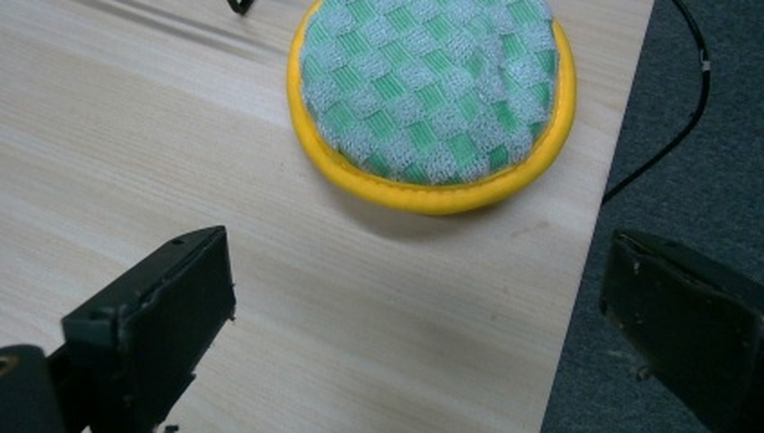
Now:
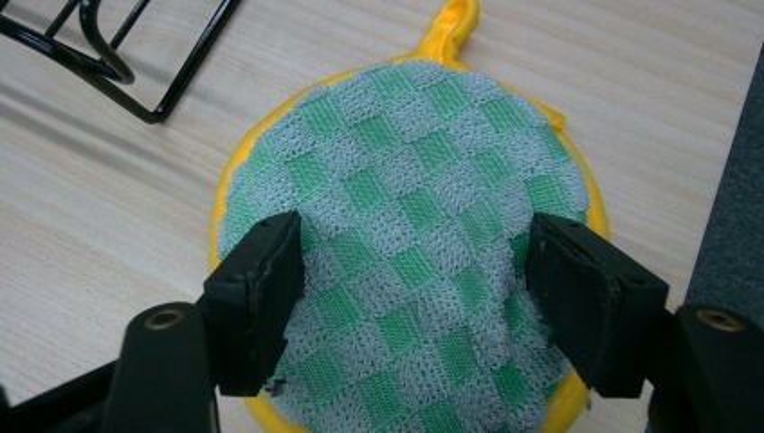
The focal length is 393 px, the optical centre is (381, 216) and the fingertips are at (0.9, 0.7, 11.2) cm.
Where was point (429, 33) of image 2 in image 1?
out of view
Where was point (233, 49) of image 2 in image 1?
out of view
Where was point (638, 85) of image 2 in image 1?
out of view
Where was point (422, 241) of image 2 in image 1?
[441, 46]
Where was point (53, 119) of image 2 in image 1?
[162, 18]
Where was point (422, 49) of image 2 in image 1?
out of view
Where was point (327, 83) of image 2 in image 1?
out of view
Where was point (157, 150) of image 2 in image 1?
[240, 33]
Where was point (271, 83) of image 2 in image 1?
out of view
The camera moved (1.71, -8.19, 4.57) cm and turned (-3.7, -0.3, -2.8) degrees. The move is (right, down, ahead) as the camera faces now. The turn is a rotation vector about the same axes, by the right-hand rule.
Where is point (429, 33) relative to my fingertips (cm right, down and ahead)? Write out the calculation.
In image 1: out of view, so can't triangulate
Estimated depth ≈ 13.9 cm
Right of the camera = (x - centre x) · depth / focal length = (429 - 381) · 13.9 / 393 = 1.7 cm
Down from the camera = (y - centre y) · depth / focal length = (33 - 216) · 13.9 / 393 = -6.5 cm
Offset = (right, down, depth) - fingertips = (1.7, -6.5, 13.9) - (0.9, 0.7, 11.2) = (0.8, -7.2, 2.7) cm
Between the fingers? no
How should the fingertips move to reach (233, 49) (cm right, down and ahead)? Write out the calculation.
In image 1: out of view, so can't triangulate
Estimated depth ≈ 14.7 cm
Right of the camera = (x - centre x) · depth / focal length = (233 - 381) · 14.7 / 393 = -5.5 cm
Down from the camera = (y - centre y) · depth / focal length = (49 - 216) · 14.7 / 393 = -6.2 cm
Offset = (right, down, depth) - fingertips = (-5.5, -6.2, 14.7) - (0.9, 0.7, 11.2) = (-6.4, -6.9, 3.5) cm
Between the fingers? no
